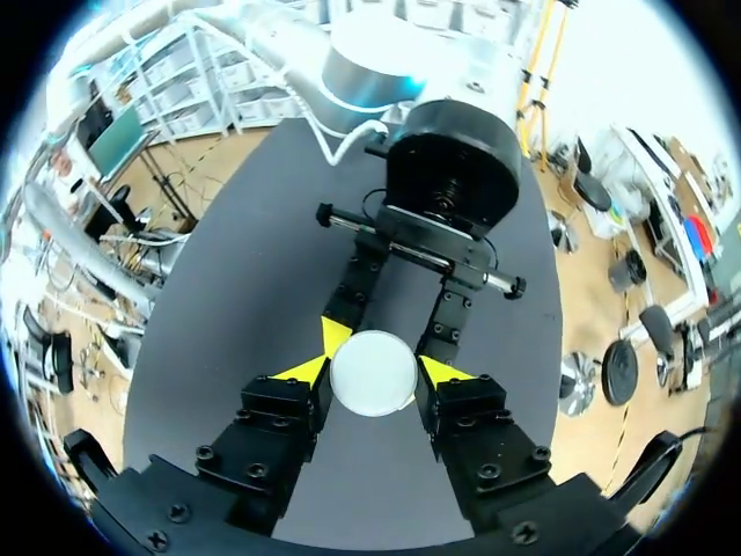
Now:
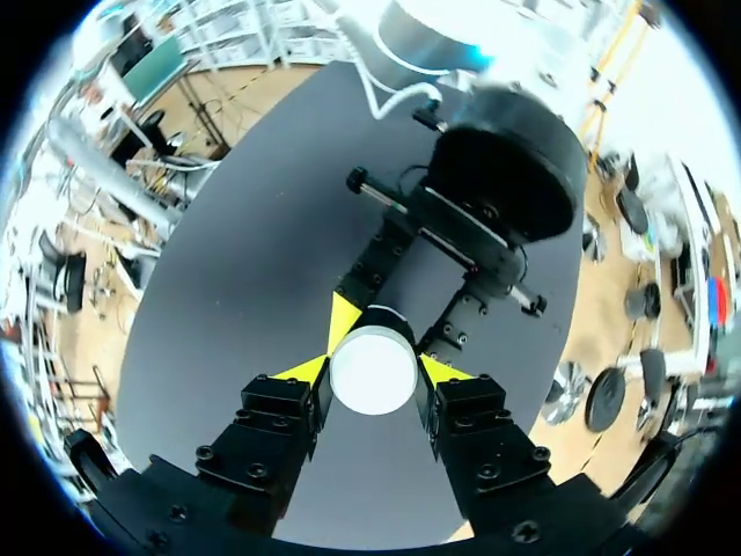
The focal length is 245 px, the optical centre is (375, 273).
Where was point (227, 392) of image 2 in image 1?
hidden
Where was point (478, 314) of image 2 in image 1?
[463, 307]
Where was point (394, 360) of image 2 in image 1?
moved
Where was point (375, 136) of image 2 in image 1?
[335, 182]
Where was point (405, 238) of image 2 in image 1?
[379, 255]
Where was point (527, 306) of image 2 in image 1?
[508, 290]
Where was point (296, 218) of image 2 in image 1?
[275, 272]
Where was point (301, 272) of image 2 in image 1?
[289, 322]
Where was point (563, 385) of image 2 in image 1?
[573, 376]
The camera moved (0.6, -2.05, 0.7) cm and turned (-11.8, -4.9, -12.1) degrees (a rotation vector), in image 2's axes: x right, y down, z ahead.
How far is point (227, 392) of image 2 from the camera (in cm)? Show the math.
In image 1: hidden, so can't triangulate
Depth by eye ≈ 26.8 cm
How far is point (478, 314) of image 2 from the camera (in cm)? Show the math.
In image 1: (463, 307)
Lens distortion: too large to triangulate
Depth by eye ≈ 13.2 cm
